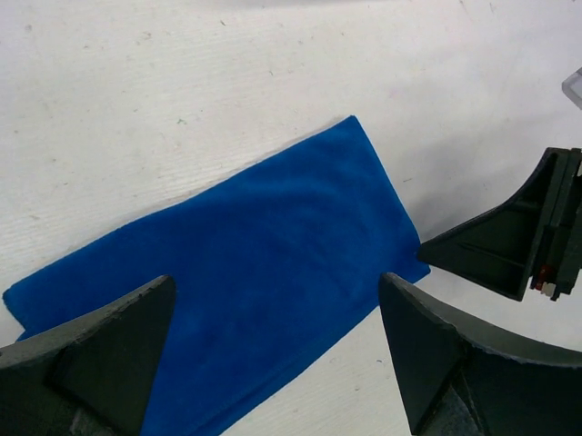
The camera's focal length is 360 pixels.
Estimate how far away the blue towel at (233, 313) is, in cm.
27.9
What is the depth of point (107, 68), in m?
0.253
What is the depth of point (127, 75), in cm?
25.8
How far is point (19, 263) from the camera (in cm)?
23.0
